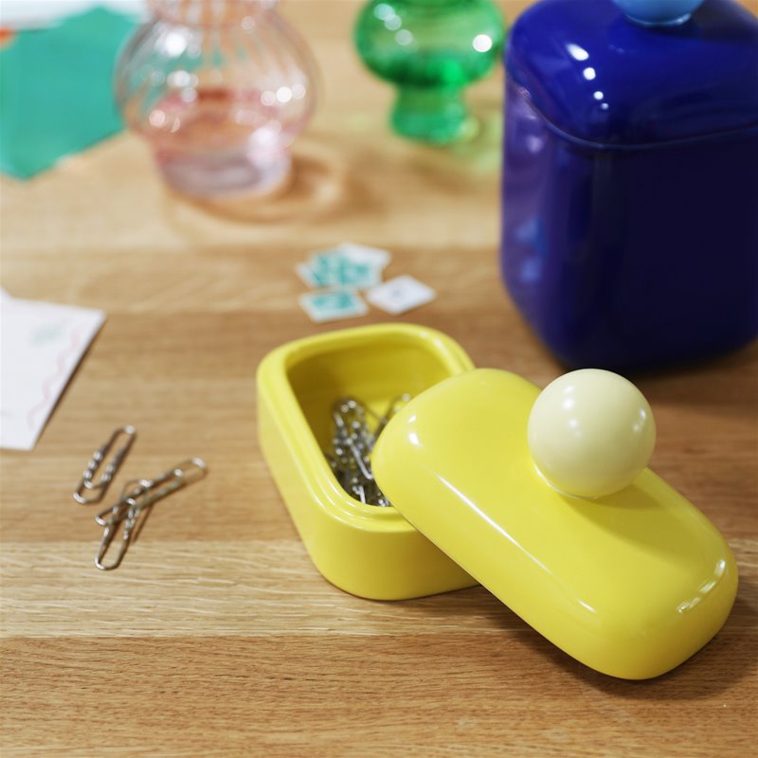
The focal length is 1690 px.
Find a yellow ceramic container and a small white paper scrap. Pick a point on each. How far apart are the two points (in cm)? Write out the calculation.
Yellow ceramic container: at (551, 536), depth ≈ 41.9 cm
Small white paper scrap: at (400, 295), depth ≈ 57.8 cm
Offset across the image ≈ 7.6 cm
Depth offset = 57.8 - 41.9 = 15.9 cm
Straight-line distance = √(offset across the image² + depth offset²) = √(7.6² + 15.9²) = 17.6 cm
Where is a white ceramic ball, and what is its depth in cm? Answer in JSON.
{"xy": [590, 433], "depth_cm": 41.0}
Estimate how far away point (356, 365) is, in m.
0.51
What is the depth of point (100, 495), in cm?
49.0
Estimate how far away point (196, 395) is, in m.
0.53
